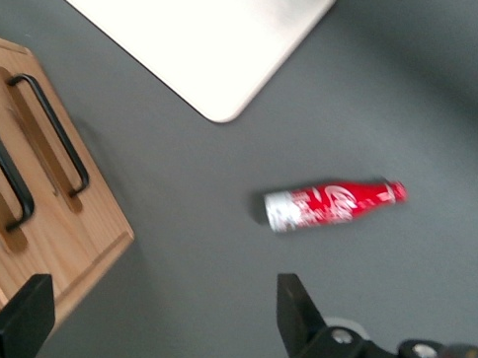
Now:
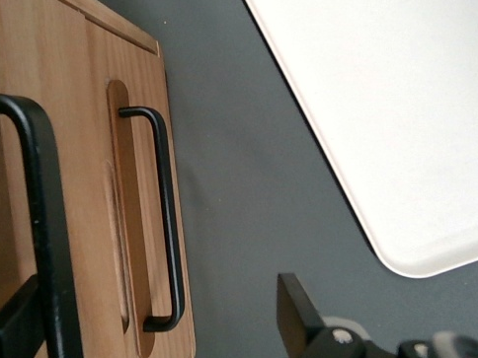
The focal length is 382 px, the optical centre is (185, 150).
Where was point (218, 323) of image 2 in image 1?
[139, 208]
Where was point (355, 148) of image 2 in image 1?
[167, 61]
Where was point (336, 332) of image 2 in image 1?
on the gripper
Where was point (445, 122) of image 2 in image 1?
[207, 24]
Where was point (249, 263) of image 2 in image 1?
[140, 160]
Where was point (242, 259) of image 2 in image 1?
[135, 159]
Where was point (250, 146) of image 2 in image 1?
[109, 87]
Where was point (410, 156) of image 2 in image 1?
[198, 52]
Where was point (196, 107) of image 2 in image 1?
[67, 78]
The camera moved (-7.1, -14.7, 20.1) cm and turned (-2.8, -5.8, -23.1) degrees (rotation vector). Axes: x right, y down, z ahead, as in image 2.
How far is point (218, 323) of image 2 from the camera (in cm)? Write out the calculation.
In image 1: (139, 208)
Lens distortion: small
Without the rotation = (139, 208) rotated by (2.8, 5.8, 23.1) degrees = (162, 174)
Parallax in y = 174 - 323 = -149 px
Pixels from centre = 174 - 150 = 24 px
Depth = (focal length * move down - pixels from centre * move ahead) / parallax = (382 * (-14.7) - 24 * 20.1) / (-149) = (-5615.4 - 482.4) / (-149) = -6097.8 / (-149) = 40.9 cm
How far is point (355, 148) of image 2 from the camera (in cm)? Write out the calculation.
In image 1: (167, 61)
Lens distortion: small
Without the rotation = (167, 61) rotated by (2.8, 5.8, 23.1) degrees = (245, 49)
Parallax in x = 245 - 355 = -110 px
Pixels from centre = 245 - 185 = 60 px
Depth = (focal length * move right - pixels from centre * move ahead) / parallax = (382 * (-7.1) - 60 * 20.1) / (-110) = (-2712.2 - 1206) / (-110) = -3918.2 / (-110) = 35.6 cm
